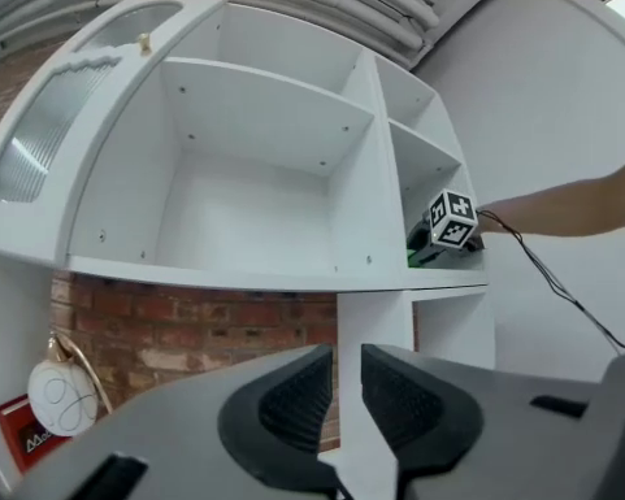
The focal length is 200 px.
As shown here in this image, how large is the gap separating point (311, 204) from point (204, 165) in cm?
28.4

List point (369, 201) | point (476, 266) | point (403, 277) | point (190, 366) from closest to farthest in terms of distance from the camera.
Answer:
point (403, 277), point (369, 201), point (476, 266), point (190, 366)

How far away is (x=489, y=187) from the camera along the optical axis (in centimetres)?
58.8

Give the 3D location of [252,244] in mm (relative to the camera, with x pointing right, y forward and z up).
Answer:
(-136, 446, 12)

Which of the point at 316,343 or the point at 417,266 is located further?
the point at 316,343

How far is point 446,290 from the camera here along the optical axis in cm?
28.3

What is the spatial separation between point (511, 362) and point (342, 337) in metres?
0.68

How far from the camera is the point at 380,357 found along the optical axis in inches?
3.53

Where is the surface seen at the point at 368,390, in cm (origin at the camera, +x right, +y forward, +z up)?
(3.0, 9.9, -8.4)

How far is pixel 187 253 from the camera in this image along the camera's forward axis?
399 mm

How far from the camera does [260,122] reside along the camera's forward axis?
0.36 meters

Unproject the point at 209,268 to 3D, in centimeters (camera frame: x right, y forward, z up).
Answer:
(-22.1, 41.0, -3.9)

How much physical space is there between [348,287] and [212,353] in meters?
0.41

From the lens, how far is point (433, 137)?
1.636 feet

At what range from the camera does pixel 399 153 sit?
415 mm

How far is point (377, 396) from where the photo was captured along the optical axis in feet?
0.30

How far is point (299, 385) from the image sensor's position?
7.8 centimetres

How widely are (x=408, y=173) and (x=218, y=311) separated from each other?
61.4cm

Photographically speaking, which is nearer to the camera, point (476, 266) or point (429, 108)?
point (476, 266)

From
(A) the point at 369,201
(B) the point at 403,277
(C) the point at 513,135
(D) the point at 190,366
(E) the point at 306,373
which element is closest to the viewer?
(E) the point at 306,373

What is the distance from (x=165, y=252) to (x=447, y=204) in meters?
0.56

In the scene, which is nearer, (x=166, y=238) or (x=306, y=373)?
(x=306, y=373)

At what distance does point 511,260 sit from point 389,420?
0.80 meters
